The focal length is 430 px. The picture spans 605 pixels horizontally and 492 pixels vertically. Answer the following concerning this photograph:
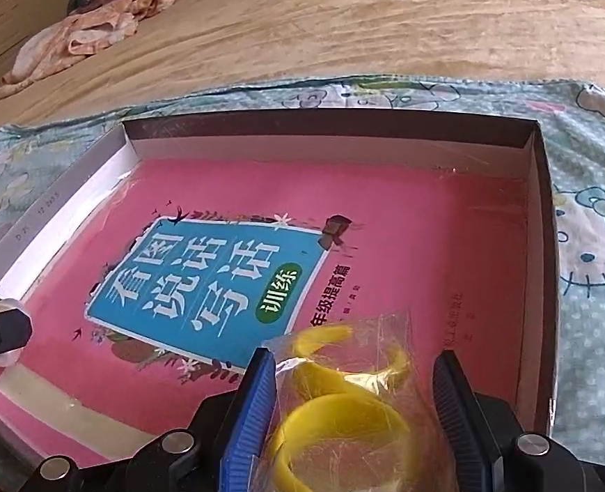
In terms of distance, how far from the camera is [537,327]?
0.430 ft

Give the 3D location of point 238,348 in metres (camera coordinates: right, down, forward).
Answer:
(-0.028, 0.044, 0.180)

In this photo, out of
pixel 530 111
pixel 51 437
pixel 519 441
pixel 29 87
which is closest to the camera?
pixel 519 441

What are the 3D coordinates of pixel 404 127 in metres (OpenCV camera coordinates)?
(0.056, -0.068, 0.231)

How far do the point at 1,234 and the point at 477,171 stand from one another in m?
0.367

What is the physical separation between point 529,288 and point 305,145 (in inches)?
6.32

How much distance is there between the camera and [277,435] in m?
0.101

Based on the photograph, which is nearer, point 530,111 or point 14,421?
point 14,421

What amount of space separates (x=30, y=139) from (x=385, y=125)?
1.601 ft

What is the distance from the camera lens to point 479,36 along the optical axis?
1.279 feet

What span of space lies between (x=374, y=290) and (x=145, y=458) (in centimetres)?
13.2

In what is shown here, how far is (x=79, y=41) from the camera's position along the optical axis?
0.834 metres

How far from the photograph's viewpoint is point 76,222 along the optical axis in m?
0.287

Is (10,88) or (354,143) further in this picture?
(10,88)

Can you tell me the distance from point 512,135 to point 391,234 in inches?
3.40

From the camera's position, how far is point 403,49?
1.266 feet

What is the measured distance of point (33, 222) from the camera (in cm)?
25.7

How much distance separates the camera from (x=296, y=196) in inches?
9.71

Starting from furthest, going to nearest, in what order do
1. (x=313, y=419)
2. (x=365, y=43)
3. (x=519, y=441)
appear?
(x=365, y=43)
(x=313, y=419)
(x=519, y=441)

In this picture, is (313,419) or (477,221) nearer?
(313,419)

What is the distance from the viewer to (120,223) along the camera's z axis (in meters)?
0.275

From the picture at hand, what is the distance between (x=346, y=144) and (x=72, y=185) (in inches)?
7.91

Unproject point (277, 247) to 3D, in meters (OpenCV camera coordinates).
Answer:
(-0.013, 0.000, 0.217)
